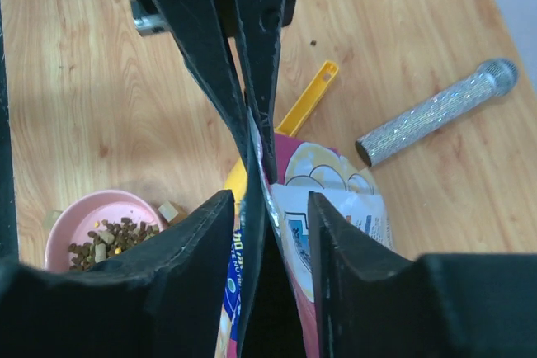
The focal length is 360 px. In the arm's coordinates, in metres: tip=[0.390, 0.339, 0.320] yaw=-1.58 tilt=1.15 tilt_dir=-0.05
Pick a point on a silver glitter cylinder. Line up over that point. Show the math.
Silver glitter cylinder: at (491, 82)
Spot straight below the gripper: (268, 200)
Gap right in the image: about 0.289 m
Gap up in the image: about 0.190 m
Image right, in the arm's axes = (cos(yaw), sin(yaw)) = (cos(-1.58), sin(-1.58)) = (-0.009, -1.000)
Image up, in the arm's axes = (-sin(yaw), cos(yaw)) = (1.000, -0.009)
Move = gap right * image right + gap up * image up = 0.289 * (-0.009, -1.000) + 0.190 * (1.000, -0.009) = (0.187, -0.291) m
New position = tip + move = (0.390, 0.339) + (0.187, -0.291) = (0.577, 0.048) m
Length of the move = sqrt(0.187^2 + (-0.291)^2) = 0.346 m
Lined up to begin with (within 0.02 m)? 0.346 >= 0.02, so no
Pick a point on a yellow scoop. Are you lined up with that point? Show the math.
Yellow scoop: at (294, 115)
Spot straight below the gripper: (268, 200)
Gap right in the image: about 0.041 m
Gap up in the image: about 0.152 m
Image right, in the arm's axes = (cos(yaw), sin(yaw)) = (cos(-1.58), sin(-1.58)) = (-0.009, -1.000)
Image up, in the arm's axes = (-sin(yaw), cos(yaw)) = (1.000, -0.009)
Move = gap right * image right + gap up * image up = 0.041 * (-0.009, -1.000) + 0.152 * (1.000, -0.009) = (0.152, -0.042) m
New position = tip + move = (0.390, 0.339) + (0.152, -0.042) = (0.542, 0.297) m
Length of the move = sqrt(0.152^2 + (-0.042)^2) = 0.158 m
Lined up (within 0.02 m)? 0.158 >= 0.02, so no
